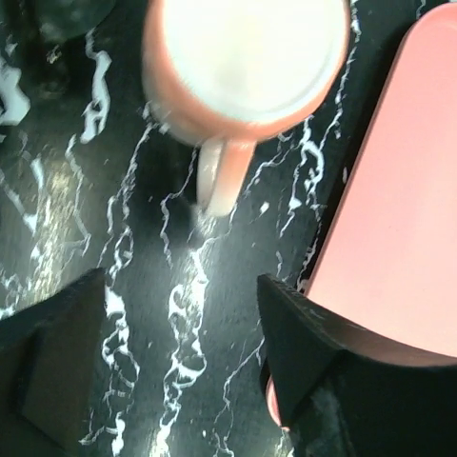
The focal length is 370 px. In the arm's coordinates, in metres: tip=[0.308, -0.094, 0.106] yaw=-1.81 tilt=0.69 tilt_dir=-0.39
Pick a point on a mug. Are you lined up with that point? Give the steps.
Mug: at (236, 70)
Where the gripper would land, going straight down: (166, 234)
Gap right in the image ≈ 0.020 m
Gap up in the image ≈ 0.081 m
Image right, in the arm's axes = (cos(yaw), sin(yaw)) = (cos(-1.81), sin(-1.81)) = (-0.237, -0.972)
Image up, in the arm's axes = (-sin(yaw), cos(yaw)) = (0.972, -0.237)
Move = gap right · image right + gap up · image up = 0.020 · (-0.237, -0.972) + 0.081 · (0.972, -0.237) = (0.074, -0.039) m
New position = tip + move = (0.308, -0.094) + (0.074, -0.039) = (0.382, -0.133) m
Distance to move = √(0.074² + (-0.039)²) = 0.084 m
Lined up (within 0.02 m)? 0.084 ≥ 0.02, so no
